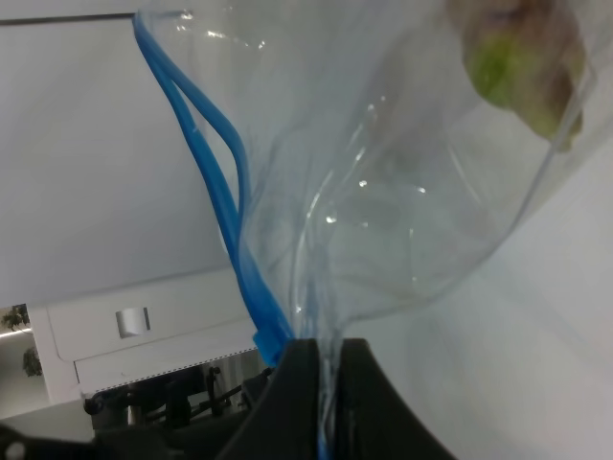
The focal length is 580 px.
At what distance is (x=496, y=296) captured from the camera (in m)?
0.296

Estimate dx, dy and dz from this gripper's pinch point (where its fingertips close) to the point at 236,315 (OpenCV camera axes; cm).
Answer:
(-20.6, 21.0, 157.6)

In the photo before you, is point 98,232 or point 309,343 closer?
point 309,343

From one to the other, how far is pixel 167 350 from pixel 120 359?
13.3cm

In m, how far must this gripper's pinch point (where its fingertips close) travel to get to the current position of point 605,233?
0.158

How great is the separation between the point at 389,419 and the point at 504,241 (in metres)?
0.217

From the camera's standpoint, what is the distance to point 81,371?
65.38 inches

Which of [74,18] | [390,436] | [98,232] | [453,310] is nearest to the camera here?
[390,436]

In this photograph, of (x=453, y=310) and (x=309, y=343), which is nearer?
(x=309, y=343)

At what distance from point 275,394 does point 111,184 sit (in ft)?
2.666

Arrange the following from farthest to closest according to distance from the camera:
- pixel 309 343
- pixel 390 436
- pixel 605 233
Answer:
pixel 605 233 → pixel 309 343 → pixel 390 436

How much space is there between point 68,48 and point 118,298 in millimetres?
983

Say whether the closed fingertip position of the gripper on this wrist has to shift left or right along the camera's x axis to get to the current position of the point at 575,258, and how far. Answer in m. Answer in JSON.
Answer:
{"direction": "right", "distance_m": 0.108}

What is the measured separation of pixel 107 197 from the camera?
864 mm

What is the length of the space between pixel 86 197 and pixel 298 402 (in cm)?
83.0

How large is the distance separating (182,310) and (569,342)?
147.5 cm

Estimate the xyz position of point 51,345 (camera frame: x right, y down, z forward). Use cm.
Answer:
(-69.2, 30.5, 159.4)

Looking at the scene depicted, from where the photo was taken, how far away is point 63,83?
0.738 metres

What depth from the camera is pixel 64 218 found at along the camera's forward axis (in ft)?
2.826

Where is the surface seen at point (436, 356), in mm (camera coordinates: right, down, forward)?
(82, 76, 361)

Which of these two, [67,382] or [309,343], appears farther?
[67,382]

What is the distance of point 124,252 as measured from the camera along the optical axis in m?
0.935

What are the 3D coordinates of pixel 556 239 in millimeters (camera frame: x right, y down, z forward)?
(109, 2, 251)

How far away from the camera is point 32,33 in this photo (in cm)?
68.9

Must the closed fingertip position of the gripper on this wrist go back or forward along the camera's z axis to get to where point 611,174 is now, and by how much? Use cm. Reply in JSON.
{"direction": "forward", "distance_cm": 9.8}

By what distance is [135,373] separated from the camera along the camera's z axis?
66.75 inches

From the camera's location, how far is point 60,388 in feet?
5.543
